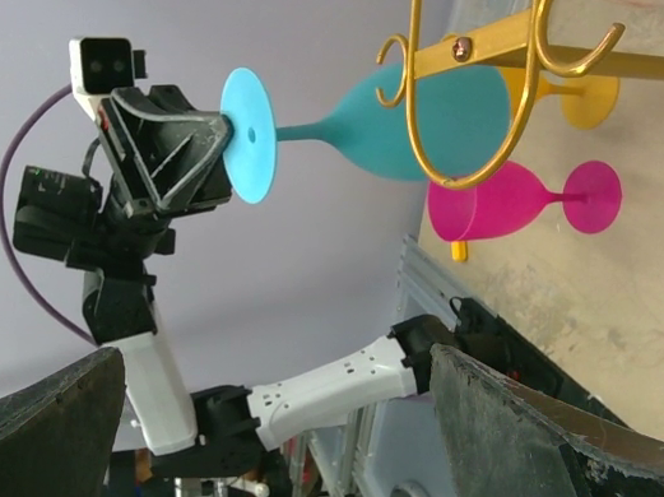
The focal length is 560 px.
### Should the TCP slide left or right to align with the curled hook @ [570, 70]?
Should be right.

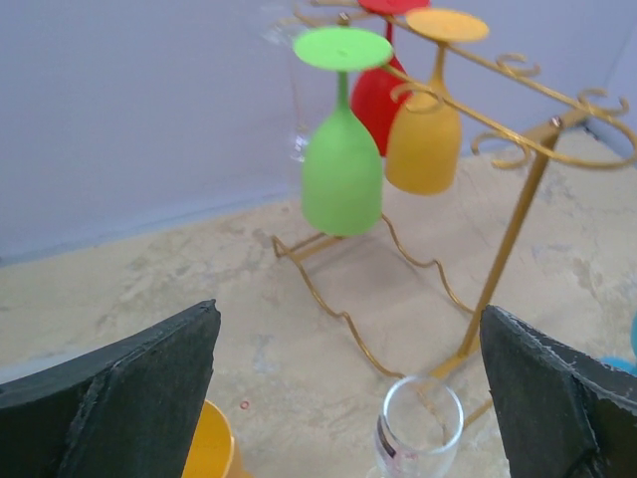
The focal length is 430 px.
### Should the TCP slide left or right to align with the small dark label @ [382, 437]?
Should be right.

